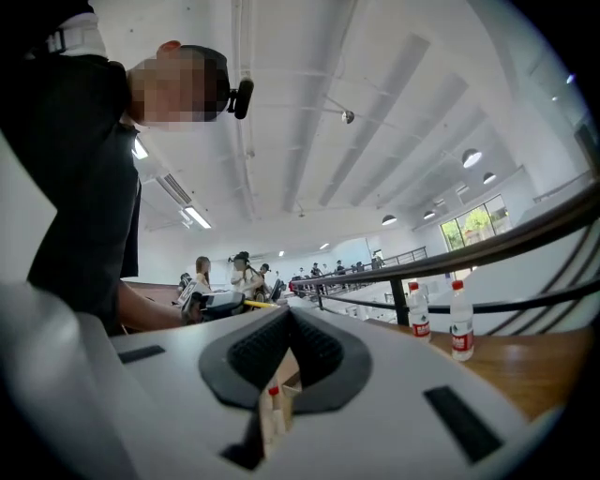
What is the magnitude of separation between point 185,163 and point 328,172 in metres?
3.62

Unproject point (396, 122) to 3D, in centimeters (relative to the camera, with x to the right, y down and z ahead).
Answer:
(233.7, -272.4, 231.4)

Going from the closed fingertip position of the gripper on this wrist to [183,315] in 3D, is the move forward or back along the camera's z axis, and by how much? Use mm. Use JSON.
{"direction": "forward", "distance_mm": 127}

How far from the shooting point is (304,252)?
508.6cm

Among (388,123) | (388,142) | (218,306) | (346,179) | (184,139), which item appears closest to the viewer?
(218,306)

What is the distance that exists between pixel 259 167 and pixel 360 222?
4.20 m

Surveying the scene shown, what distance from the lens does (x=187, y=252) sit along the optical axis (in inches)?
161.10

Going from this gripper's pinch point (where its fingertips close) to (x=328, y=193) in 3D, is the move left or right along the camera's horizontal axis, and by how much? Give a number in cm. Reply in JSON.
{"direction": "right", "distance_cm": 114.7}

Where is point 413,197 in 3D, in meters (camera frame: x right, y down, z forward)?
(5.294, -1.892, 5.123)

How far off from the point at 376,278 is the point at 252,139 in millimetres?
2866

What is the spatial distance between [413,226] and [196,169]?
8162mm

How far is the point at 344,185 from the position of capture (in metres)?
4.35

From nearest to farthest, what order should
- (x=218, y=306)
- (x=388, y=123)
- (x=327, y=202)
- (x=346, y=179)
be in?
1. (x=218, y=306)
2. (x=388, y=123)
3. (x=346, y=179)
4. (x=327, y=202)

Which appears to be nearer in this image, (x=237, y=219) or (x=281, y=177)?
(x=281, y=177)

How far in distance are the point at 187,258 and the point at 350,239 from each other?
578.4 centimetres

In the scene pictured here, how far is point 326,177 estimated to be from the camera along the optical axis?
158.45 inches

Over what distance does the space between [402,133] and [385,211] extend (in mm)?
3505

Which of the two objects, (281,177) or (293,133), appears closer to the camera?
(293,133)

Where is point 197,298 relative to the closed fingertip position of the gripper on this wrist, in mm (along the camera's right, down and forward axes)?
(-199, 71, 146)

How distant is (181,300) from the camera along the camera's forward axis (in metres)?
0.27

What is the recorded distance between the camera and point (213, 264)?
444.8 centimetres

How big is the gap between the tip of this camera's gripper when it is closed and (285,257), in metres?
4.93

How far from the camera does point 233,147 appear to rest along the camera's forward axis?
235.5 cm

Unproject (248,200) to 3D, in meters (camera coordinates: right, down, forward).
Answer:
(-1.344, -1.148, 3.931)

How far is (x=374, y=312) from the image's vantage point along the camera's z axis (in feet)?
10.50

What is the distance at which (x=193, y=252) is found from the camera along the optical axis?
418.7 cm
